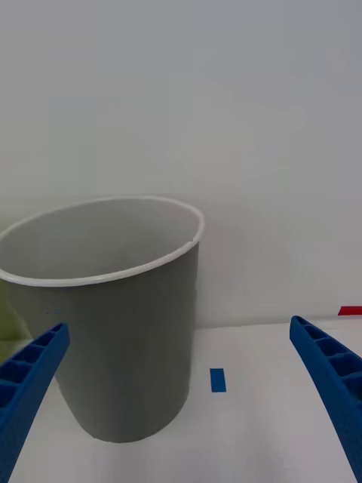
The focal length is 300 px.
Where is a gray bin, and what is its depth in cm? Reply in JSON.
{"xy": [113, 317], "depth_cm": 23.1}
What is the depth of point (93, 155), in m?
0.365
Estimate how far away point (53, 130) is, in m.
0.349
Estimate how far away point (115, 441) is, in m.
0.325
